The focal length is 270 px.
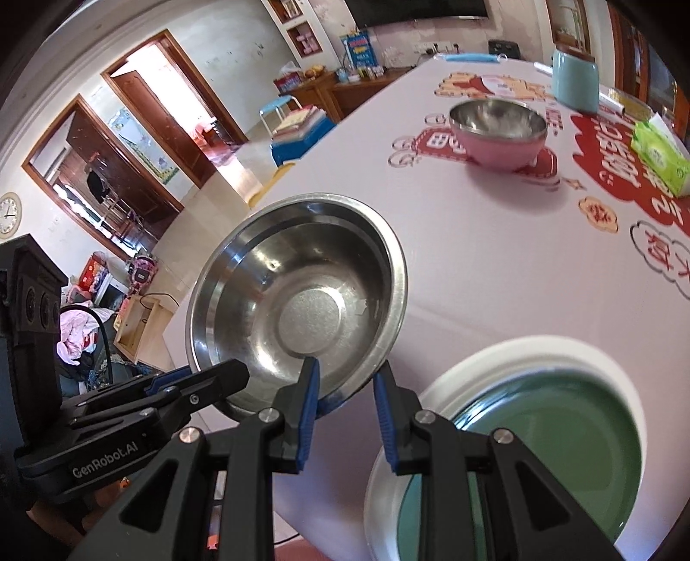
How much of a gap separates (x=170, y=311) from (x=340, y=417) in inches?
54.66

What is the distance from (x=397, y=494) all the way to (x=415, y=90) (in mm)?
672

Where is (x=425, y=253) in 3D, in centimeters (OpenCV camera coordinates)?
(7.4, -4.2, 23.9)

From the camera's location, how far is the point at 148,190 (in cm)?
231.2

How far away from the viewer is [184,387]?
4.35 inches

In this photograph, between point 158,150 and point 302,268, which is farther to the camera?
point 158,150

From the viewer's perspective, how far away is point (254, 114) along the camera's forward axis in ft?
9.07

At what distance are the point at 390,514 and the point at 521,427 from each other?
101mm

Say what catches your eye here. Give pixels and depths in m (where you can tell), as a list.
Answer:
- green plate [560, 439]
- pink steel-lined bowl [497, 129]: 0.235 m
- white plate [517, 358]: 0.149 m

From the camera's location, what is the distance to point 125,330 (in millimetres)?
1234

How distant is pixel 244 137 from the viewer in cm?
280.9

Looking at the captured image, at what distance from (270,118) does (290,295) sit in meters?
2.45

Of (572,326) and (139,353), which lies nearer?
(572,326)

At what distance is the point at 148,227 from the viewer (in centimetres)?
289.1

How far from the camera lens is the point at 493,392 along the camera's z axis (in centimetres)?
13.4

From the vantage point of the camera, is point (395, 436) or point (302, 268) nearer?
point (395, 436)

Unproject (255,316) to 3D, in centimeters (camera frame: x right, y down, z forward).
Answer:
(-7.0, 1.5, 19.5)

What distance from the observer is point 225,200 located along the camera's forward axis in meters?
2.19
